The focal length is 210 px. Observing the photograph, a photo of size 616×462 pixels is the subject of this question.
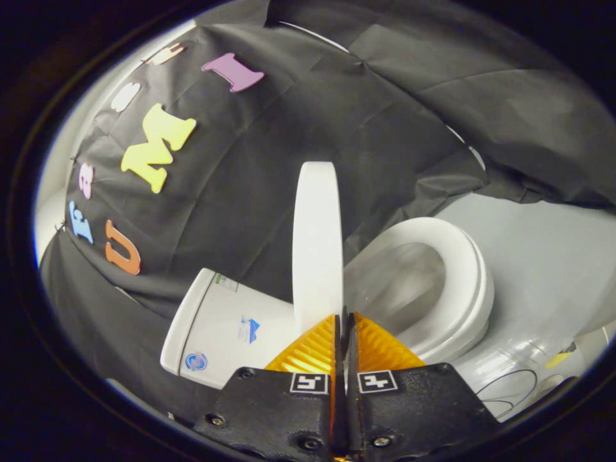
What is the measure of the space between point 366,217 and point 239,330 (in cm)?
82.3

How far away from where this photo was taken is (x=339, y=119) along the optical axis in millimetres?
763

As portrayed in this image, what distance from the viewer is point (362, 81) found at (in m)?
0.623

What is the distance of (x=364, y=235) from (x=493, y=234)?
65.4 centimetres

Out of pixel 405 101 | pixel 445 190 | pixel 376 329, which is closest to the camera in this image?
pixel 376 329

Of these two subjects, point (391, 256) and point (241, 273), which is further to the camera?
point (241, 273)

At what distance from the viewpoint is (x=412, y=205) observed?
3.352 ft

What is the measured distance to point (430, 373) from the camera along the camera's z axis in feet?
0.178

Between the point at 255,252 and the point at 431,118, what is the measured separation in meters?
1.119

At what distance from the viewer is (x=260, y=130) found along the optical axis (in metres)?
0.763

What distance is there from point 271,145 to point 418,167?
720mm

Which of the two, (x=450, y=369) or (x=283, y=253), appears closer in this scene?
(x=450, y=369)

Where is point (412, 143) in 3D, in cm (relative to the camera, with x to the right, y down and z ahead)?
(46.9, -48.1, 79.7)

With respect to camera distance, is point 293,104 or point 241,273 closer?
point 293,104

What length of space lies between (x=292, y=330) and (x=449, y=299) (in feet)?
1.349

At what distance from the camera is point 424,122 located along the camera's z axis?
2.267 feet

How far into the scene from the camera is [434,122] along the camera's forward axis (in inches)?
26.41

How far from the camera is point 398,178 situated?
0.927m

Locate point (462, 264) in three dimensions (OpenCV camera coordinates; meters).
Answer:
(0.231, 0.059, 0.244)

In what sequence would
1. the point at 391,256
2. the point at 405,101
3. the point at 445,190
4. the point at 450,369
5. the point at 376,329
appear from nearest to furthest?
the point at 450,369, the point at 376,329, the point at 391,256, the point at 405,101, the point at 445,190

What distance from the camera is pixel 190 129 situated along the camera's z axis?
68.0 centimetres

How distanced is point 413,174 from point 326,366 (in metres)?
1.075

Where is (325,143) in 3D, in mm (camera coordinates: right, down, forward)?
(63, -441, 832)
